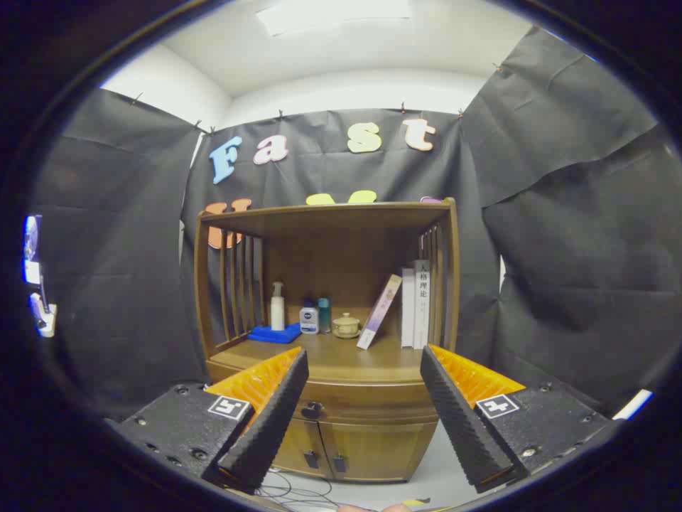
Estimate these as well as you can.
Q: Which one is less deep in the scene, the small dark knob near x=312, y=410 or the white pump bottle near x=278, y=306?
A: small dark knob
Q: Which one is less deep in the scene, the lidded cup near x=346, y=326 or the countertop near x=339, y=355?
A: countertop
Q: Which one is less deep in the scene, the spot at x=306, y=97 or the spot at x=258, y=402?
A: spot at x=258, y=402
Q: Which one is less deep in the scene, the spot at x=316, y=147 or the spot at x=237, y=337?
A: spot at x=237, y=337
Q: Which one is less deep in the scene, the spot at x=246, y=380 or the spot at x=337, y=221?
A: spot at x=246, y=380
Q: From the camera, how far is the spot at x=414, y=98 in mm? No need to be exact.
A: 1217
